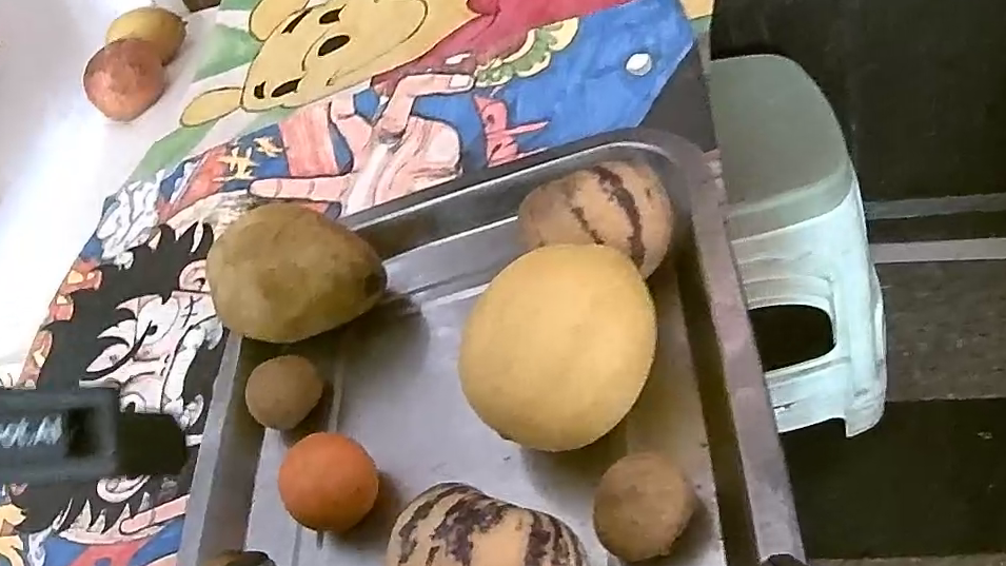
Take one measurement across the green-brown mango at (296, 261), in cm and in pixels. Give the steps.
True size: about 5.5 cm
Edge pixels: (296, 200), (296, 343)
Size in the image = 343 - 200 = 143 px
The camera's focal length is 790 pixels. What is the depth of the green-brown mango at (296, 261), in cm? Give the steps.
Distance = focal length * true size / size in the image = 790 * 5.5 / 143 = 30.4 cm
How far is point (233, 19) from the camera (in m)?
0.541
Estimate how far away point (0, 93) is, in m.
0.478
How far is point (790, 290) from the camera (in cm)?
70.6
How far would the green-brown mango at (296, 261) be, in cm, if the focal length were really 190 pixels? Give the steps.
Distance = focal length * true size / size in the image = 190 * 5.5 / 143 = 7.3 cm
